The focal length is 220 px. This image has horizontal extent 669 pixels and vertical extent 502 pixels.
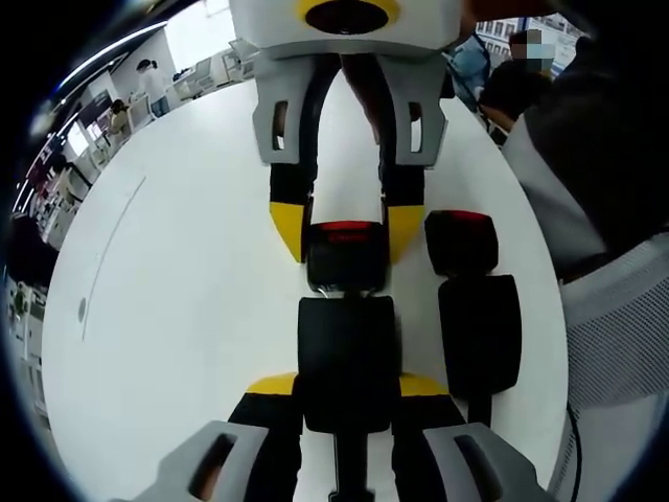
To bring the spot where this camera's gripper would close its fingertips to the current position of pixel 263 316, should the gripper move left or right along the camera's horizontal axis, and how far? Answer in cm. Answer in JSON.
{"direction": "left", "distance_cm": 6.1}

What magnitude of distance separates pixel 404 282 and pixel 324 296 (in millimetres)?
57

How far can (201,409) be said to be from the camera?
116 millimetres

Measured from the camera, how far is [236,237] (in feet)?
0.579

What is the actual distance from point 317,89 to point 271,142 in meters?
0.040

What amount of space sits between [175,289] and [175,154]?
0.912 feet

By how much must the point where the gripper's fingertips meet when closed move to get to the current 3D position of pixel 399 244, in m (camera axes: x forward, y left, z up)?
(0.025, -0.032, 0.073)

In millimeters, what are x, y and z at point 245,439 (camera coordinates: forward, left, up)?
(48, 31, -54)

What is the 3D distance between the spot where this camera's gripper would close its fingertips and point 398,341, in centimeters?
4.0

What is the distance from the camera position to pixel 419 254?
16.3cm

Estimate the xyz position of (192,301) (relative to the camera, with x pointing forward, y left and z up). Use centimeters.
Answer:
(15.3, 12.7, -2.9)

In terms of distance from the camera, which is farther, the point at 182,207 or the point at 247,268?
the point at 182,207

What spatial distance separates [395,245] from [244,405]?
12.4 cm

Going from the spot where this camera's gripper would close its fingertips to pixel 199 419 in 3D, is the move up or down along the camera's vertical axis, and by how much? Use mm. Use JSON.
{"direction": "down", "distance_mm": 59}

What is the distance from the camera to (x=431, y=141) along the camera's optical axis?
0.098 metres

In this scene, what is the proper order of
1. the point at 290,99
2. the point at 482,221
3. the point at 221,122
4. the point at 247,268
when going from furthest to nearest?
the point at 221,122
the point at 247,268
the point at 482,221
the point at 290,99

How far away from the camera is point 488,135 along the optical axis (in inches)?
9.71

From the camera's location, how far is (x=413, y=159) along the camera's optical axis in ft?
0.347

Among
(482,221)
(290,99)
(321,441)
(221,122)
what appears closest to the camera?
(290,99)

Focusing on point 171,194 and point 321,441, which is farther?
point 171,194

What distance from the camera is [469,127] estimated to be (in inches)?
9.98

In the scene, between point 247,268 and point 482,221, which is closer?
point 482,221

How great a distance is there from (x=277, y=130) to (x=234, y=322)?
132mm

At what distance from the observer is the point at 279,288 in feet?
0.512

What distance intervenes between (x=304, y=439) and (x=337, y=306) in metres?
0.095

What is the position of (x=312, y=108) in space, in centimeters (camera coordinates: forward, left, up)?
(9.9, 1.8, 8.8)

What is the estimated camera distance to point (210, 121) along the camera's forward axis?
30.1cm
